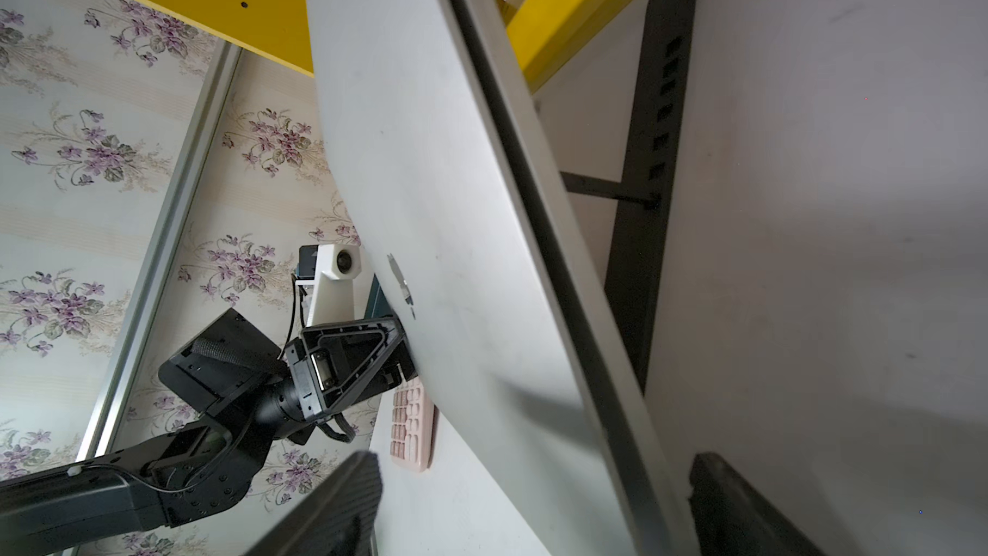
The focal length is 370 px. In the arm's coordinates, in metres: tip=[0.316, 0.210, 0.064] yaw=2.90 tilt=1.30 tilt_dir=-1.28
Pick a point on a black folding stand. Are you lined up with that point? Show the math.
Black folding stand: at (661, 108)
Going straight down, the gripper lands at: (689, 477)
Gap right in the picture ≈ 0.026 m (measured parallel to the ground, though from here the point appears left of the landing spot)
Gap up in the picture ≈ 0.135 m
Picture right, in the arm's axes = (cos(yaw), sin(yaw)) = (cos(2.90), sin(2.90)) = (-0.971, 0.239)
Picture up, in the arm's axes = (-sin(yaw), cos(yaw)) = (-0.239, -0.971)
Move = gap right × picture right + gap up × picture up = 0.026 × (-0.971, 0.239) + 0.135 × (-0.239, -0.971) = (-0.058, -0.125) m
New position = tip + move = (0.316, 0.210) + (-0.058, -0.125) = (0.258, 0.085) m
Length of the move = √((-0.058)² + (-0.125)²) = 0.138 m
Lined up (within 0.02 m)? 0.138 ≥ 0.02, so no
